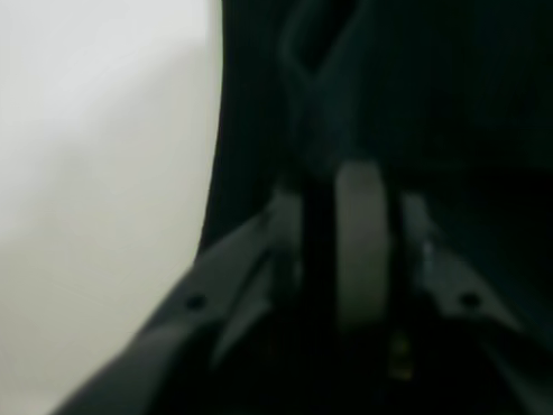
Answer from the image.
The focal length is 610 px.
Report the depth value at point (116, 175). Tell me briefly.
=> Approximately 0.244 m.
How far away from the viewer does point (83, 243) sit? Tell me briefly.
=> Somewhere near 0.245 m.
Could you work out the distance between point (116, 175) and point (132, 154)? Tell me briefly.
=> About 0.011 m apart.
How far apart are point (156, 162) and point (40, 329) in real space, point to point? Tell me briefly.
=> approx 0.082 m
For this image, determine the depth of point (139, 227). Tell me briefly.
=> 0.235 m or so.
Camera-to-point (40, 329) range? Answer in a sentence.
=> It's roughly 0.249 m from the lens.
